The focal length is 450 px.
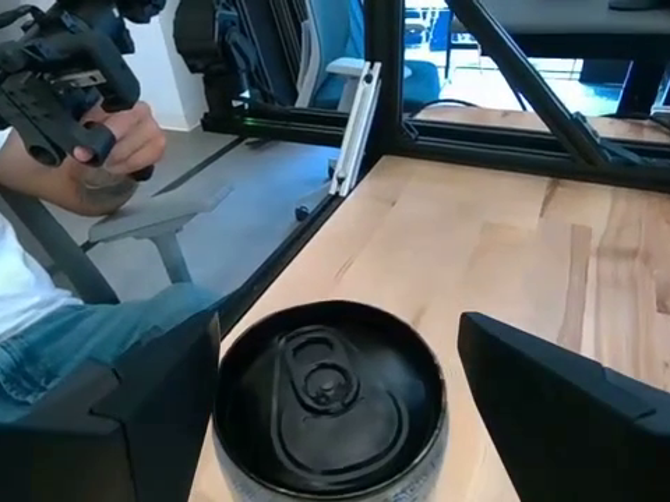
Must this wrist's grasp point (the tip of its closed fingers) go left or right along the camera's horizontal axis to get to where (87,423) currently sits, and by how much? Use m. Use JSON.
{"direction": "left", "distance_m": 0.035}

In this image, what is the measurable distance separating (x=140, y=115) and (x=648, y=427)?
44.6cm

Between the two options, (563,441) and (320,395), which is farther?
(320,395)

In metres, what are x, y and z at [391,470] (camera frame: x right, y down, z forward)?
(0.012, 0.045, 0.094)

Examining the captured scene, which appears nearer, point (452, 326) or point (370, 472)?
point (370, 472)

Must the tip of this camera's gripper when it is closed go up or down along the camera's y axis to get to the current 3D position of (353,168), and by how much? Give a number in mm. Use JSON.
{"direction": "up", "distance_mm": 111}

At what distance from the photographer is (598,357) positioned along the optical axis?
30.1 centimetres

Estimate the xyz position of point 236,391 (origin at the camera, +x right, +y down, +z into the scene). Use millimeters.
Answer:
(-24, 34, 107)

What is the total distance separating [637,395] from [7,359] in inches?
21.42

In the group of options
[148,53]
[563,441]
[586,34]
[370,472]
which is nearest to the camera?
[563,441]

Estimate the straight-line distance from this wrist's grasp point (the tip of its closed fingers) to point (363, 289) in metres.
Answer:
0.258

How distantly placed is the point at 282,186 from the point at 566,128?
1.763 m

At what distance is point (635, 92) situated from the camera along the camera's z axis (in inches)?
31.14

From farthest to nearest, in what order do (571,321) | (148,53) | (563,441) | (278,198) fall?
(148,53) > (278,198) > (571,321) > (563,441)

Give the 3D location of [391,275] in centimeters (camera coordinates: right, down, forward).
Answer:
(4.6, 2.0, 37.8)

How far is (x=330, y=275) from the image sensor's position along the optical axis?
0.382 meters

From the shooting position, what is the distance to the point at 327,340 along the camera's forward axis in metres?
0.114

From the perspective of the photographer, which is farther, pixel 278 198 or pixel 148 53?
pixel 148 53

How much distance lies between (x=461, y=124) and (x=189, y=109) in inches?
91.05

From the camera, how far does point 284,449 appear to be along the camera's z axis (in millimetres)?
97

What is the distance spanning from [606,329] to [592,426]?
0.964 ft

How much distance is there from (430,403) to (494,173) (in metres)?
0.450

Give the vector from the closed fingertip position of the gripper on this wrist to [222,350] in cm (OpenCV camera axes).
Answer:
(-8.6, 5.4, 21.4)

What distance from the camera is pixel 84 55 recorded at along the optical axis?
323 millimetres

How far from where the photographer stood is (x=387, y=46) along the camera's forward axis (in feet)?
1.643

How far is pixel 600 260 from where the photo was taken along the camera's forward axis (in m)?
0.379

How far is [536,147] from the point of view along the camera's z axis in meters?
0.513
